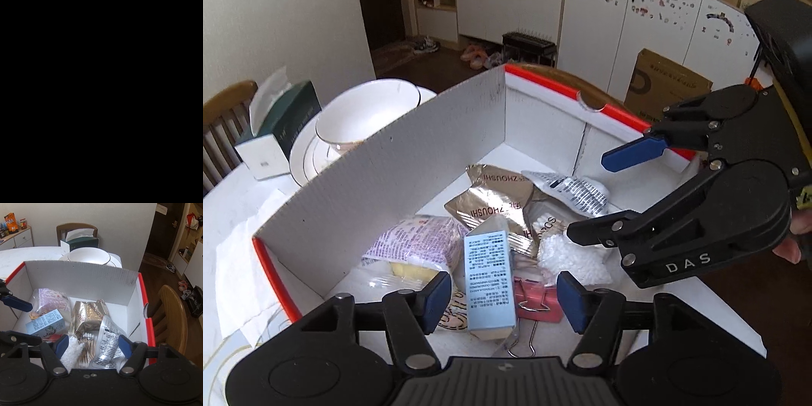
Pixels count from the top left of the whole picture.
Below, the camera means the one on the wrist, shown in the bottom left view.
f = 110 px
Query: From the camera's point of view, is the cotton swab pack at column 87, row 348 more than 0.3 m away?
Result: No
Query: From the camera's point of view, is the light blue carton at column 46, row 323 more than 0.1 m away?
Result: Yes
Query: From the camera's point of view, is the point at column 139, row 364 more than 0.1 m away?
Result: No
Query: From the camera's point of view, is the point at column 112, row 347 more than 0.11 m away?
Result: Yes
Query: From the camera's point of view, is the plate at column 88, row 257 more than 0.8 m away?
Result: No
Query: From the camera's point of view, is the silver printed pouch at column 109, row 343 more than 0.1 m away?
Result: Yes
